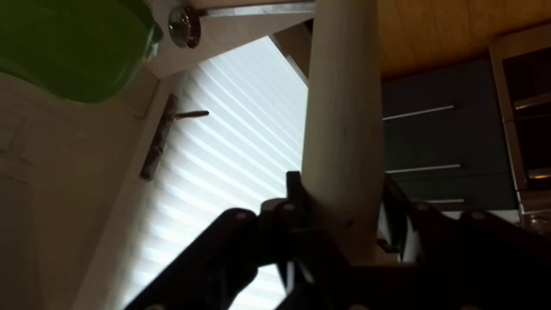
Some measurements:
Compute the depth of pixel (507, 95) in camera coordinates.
127.4 cm
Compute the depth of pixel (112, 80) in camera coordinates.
34.0 cm
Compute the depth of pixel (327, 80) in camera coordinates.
14.9 cm
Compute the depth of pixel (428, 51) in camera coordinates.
154.7 cm
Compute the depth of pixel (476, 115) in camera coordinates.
132.1 cm
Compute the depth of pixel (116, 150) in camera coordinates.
63.3 cm
